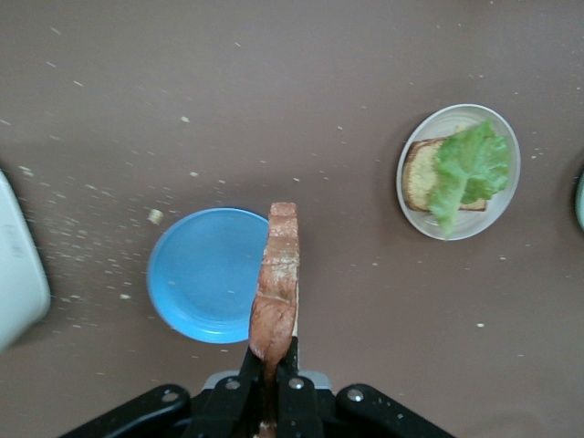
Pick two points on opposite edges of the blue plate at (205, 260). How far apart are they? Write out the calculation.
Actual span ≈ 18.7 cm
Edge pixels: (190, 337), (216, 208)
Apparent span = √((216 − 190)² + (337 − 208)²) = 132 px
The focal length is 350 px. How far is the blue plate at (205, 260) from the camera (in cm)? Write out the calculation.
Depth = focal length × actual span / apparent span = 350 × 18.7 / 132 = 49.6 cm
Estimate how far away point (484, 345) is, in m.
0.628
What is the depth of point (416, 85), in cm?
48.9
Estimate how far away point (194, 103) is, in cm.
43.9
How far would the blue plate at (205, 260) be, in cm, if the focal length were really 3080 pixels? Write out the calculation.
Depth = focal length × actual span / apparent span = 3080 × 18.7 / 132 = 436.3 cm
